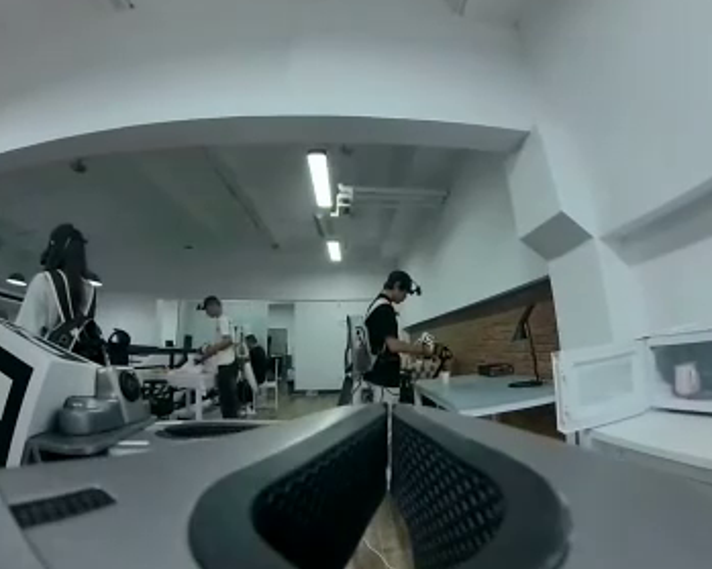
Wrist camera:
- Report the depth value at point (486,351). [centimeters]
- 298.4 cm
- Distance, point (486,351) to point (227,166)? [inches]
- 157.0 in
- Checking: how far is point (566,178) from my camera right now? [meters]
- 1.255 m
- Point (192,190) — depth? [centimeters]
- 456.8 cm
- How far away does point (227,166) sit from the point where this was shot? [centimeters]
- 394.4 cm
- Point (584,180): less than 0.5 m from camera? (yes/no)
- No
